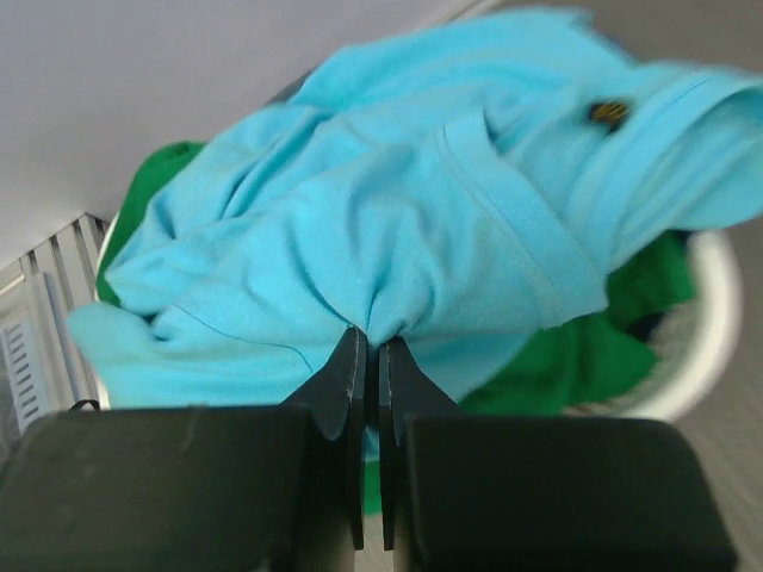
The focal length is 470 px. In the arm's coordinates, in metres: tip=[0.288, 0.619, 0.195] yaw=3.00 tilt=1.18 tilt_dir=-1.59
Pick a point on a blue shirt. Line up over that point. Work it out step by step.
Blue shirt: pixel (405, 227)
Going straight down, the gripper lands at: (455, 383)
Error right in the image ~ 0.011 m (measured parallel to the ground, though from here the point appears left of the landing spot)
Error up in the image ~ 0.039 m
Image right, in the arm's axes = (cos(yaw), sin(yaw)) = (cos(3.00), sin(3.00)) = (-0.990, 0.141)
Image up, in the arm's axes = (-sin(yaw), cos(yaw)) = (-0.141, -0.990)
Move = error right * image right + error up * image up = 0.011 * (-0.990, 0.141) + 0.039 * (-0.141, -0.990) = (-0.016, -0.037) m
Target = tip + move = (0.288, 0.619) + (-0.016, -0.037) = (0.272, 0.582) m
Distance to move = sqrt((-0.016)**2 + (-0.037)**2) = 0.040 m
Lined up before the move (within 0.02 m)? 0.040 >= 0.02, so no
